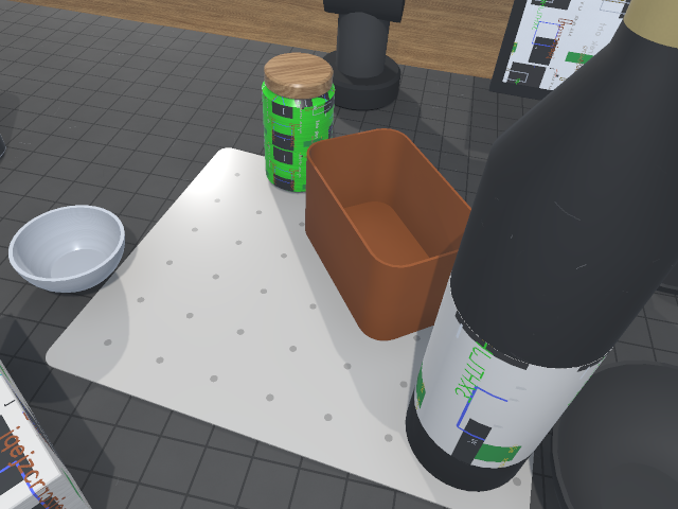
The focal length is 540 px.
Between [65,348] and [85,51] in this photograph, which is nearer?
[65,348]

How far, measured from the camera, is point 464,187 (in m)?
0.59

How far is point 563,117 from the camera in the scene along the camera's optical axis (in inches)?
7.70

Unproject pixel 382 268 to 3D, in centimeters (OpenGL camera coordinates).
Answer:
(3.1, -1.0, -38.1)

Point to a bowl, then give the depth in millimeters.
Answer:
(68, 248), 481 millimeters

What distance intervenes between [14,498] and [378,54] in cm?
57.1

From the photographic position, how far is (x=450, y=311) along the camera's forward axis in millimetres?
279

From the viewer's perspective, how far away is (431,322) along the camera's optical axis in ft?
1.48

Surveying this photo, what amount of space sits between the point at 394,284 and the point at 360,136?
0.538 ft

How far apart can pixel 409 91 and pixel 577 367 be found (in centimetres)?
54.5

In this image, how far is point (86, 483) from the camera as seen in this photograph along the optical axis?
35.2cm

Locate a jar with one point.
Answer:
(295,115)

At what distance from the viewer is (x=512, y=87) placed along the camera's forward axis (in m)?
0.48

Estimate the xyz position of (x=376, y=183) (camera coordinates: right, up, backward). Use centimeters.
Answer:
(3.8, 7.1, -54.0)

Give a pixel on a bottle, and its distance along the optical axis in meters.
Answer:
(567,243), 0.198 meters

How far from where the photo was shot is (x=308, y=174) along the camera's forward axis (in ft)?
1.53

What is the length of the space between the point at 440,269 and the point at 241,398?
6.89 inches

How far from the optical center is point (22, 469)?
277 millimetres
